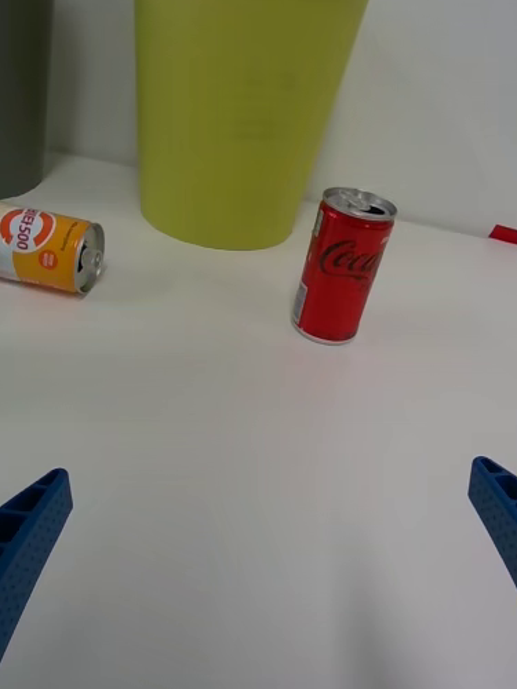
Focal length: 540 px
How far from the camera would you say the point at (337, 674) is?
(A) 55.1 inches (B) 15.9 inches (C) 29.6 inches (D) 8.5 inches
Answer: D
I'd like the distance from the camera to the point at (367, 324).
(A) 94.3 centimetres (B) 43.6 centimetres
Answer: B
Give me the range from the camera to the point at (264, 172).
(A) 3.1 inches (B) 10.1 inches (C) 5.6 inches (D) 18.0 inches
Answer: D
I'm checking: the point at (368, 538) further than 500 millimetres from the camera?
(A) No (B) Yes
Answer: A
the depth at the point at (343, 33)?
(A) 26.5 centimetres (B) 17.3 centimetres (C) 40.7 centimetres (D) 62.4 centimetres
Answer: C
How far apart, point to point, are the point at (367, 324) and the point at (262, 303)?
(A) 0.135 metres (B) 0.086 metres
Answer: B
